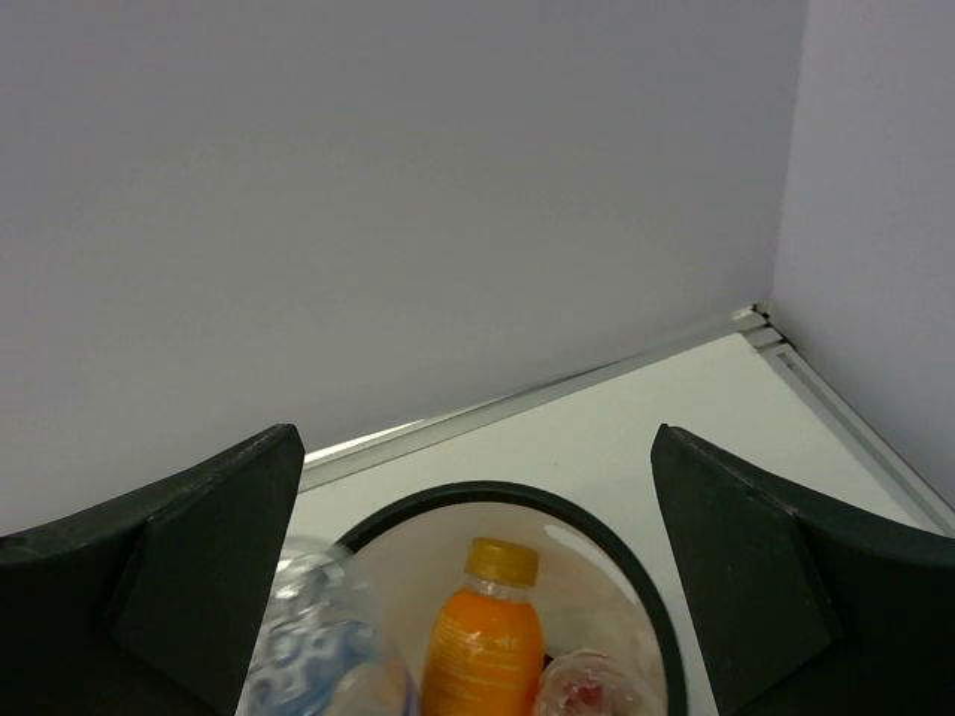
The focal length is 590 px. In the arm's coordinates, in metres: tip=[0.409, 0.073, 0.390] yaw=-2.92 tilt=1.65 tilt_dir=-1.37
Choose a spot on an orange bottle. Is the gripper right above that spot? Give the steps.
Orange bottle: pixel (485, 655)
Where the gripper would land: (574, 678)
Error right in the picture ≈ -0.043 m
Error up in the picture ≈ 0.013 m
Picture right, in the arm's axes = (cos(yaw), sin(yaw)) = (cos(-2.92), sin(-2.92)) = (-0.976, -0.220)
Picture up, in the arm's axes = (-sin(yaw), cos(yaw)) = (0.220, -0.976)
Move = error right × picture right + error up × picture up = -0.043 × (-0.976, -0.220) + 0.013 × (0.220, -0.976) = (0.045, -0.003) m
Target = tip + move = (0.409, 0.073) + (0.045, -0.003) = (0.454, 0.070) m
Length of the move = √(0.045² + (-0.003)²) = 0.045 m
Lined up (within 0.02 m)? 0.045 ≥ 0.02, so no
